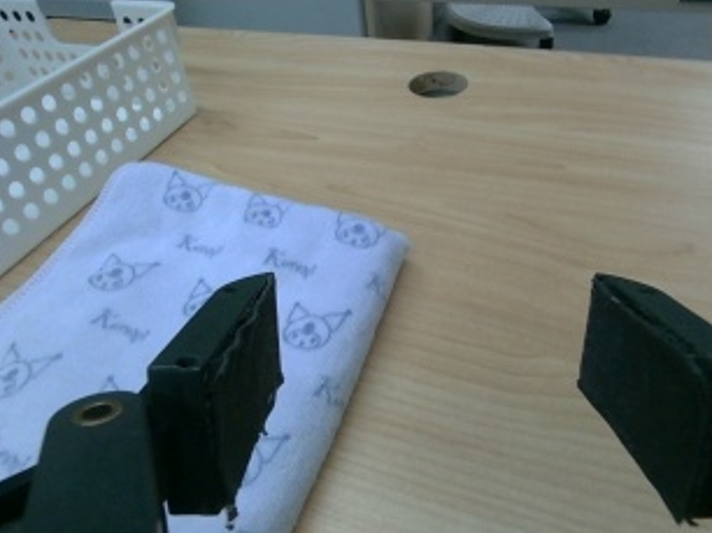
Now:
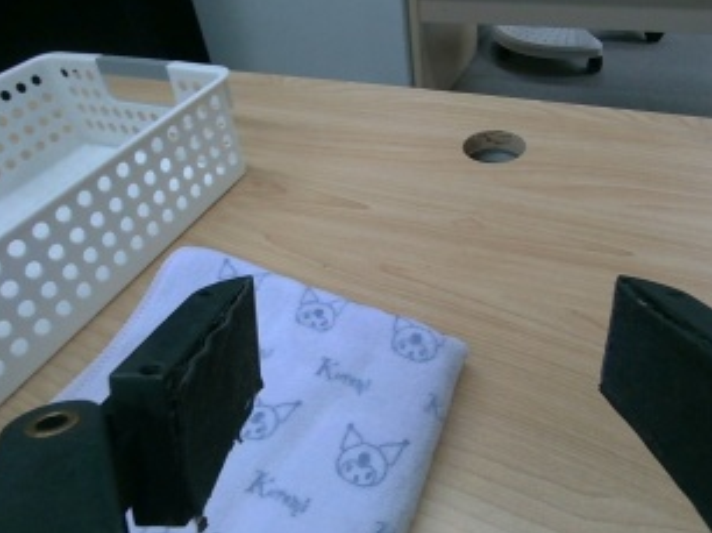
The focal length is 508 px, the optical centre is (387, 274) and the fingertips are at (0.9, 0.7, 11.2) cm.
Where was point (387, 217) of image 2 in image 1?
[335, 146]
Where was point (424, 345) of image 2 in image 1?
[366, 234]
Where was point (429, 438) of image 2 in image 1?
[371, 311]
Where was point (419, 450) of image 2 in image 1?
[362, 320]
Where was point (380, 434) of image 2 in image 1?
[324, 306]
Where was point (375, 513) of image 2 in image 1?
[319, 369]
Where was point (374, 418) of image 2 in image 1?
[318, 296]
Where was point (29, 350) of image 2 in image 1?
out of view
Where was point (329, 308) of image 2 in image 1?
[276, 208]
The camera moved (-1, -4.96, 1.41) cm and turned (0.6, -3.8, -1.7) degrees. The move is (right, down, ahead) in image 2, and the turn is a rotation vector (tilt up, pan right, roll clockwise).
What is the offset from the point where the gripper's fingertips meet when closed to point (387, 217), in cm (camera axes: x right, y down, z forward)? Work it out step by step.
Same point in image 1: (335, 146)
Lens distortion: small
Corrected for the turn = (335, 146) rotated by (-0.6, 3.8, 1.7) degrees = (373, 151)
Shift in y = 151 - 217 = -66 px
Pixels from centre = 151 - 274 = -123 px
Depth = (focal length · move down - pixels from centre · move ahead) / shift = (508 · (-4.96) - (-123) · 1.41) / (-66) = (-2519.68 - (-173.43)) / (-66) = -2346.25 / (-66) = 35.5 cm
Right of the camera = (x - centre x) · depth / focal length = (387 - 387) · 35.5 / 508 = 0.0 cm
Down from the camera = (y - centre y) · depth / focal length = (217 - 274) · 35.5 / 508 = -4.0 cm
From the fingertips = (right, down, depth) - fingertips = (0.0, -4.0, 35.5) - (0.9, 0.7, 11.2) = (-0.9, -4.7, 24.3) cm
Between the fingers? no
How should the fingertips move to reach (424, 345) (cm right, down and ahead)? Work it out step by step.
Same point in image 1: (366, 234)
Lens distortion: small
Corrected for the turn = (366, 234) rotated by (-0.6, 3.8, 1.7) degrees = (401, 239)
Shift in y = 239 - 345 = -106 px
Pixels from centre = 239 - 274 = -35 px
Depth = (focal length · move down - pixels from centre · move ahead) / shift = (508 · (-4.96) - (-35) · 1.41) / (-106) = (-2519.68 - (-49.35)) / (-106) = -2470.33 / (-106) = 23.3 cm
Right of the camera = (x - centre x) · depth / focal length = (424 - 387) · 23.3 / 508 = 1.7 cm
Down from the camera = (y - centre y) · depth / focal length = (345 - 274) · 23.3 / 508 = 3.3 cm
From the fingertips = (right, down, depth) - fingertips = (1.7, 3.3, 23.3) - (0.9, 0.7, 11.2) = (0.8, 2.6, 12.1) cm
Between the fingers? no
